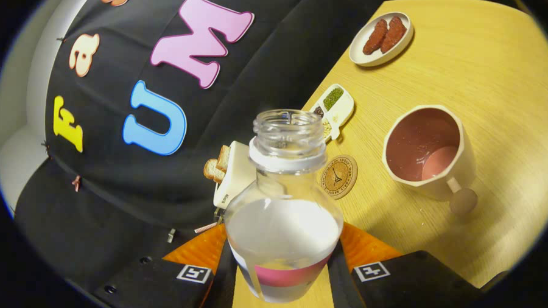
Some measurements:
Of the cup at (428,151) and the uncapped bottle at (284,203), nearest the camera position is the uncapped bottle.
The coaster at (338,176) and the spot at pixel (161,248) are 103.7 centimeters apart.
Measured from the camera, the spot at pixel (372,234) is 24.1 centimeters away.
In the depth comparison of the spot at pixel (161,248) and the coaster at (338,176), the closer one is the coaster at (338,176).
